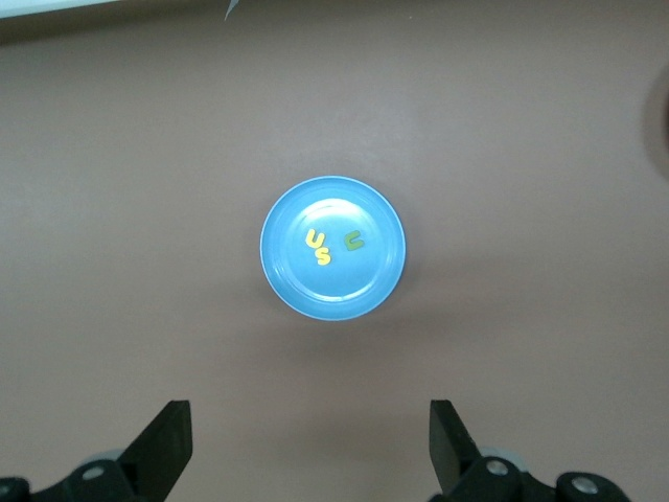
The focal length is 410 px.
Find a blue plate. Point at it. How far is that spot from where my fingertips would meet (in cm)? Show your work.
Where the fingertips would meet: pixel (312, 408), depth ≈ 16.4 cm
Blue plate: pixel (332, 246), depth ≈ 56.3 cm
Ahead = object depth - fingertip depth = 56.3 - 16.4 = 39.9 cm
Right of the fingertips ≈ 0.4 cm
Down from the fingertips ≈ -7.5 cm
Straight-line distance = √(ahead² + right² + down²) = √(39.9² + 0.4² + (-7.5)²) = 40.6 cm
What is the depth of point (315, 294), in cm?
57.1
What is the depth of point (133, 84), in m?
0.556
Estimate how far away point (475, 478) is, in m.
0.101
